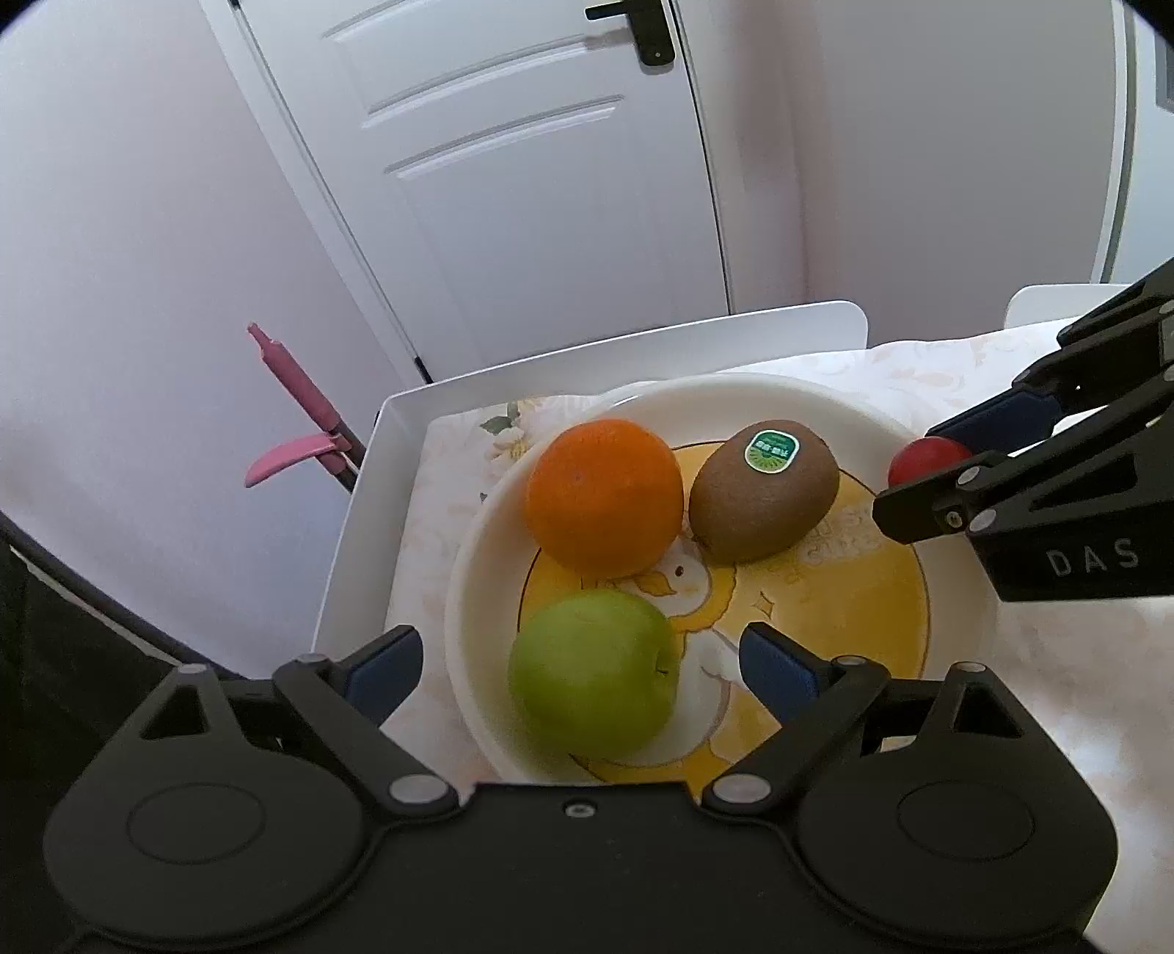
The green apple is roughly two inches across.
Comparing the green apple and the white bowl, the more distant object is the white bowl.
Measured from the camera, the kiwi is seven inches away.
